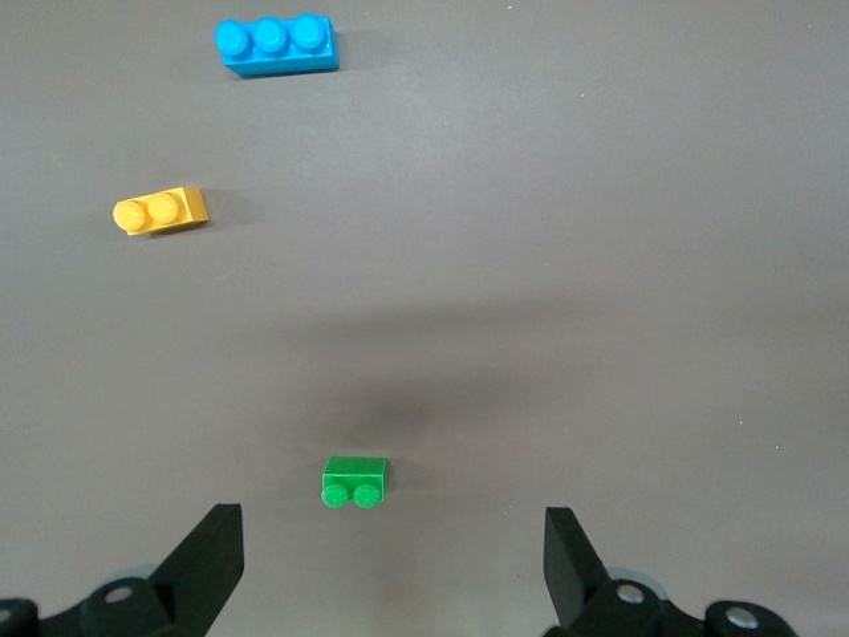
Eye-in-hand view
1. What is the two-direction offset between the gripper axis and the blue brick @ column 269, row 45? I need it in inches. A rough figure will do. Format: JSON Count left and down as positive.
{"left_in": 5, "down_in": -11}
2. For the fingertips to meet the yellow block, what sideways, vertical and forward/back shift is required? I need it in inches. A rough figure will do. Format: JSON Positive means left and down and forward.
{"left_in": 8, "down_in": -6, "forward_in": 12}
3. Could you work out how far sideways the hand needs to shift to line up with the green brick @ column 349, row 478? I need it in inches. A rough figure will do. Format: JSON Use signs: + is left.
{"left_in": 3}
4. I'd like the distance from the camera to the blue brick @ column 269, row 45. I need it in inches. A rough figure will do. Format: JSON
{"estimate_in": 17}
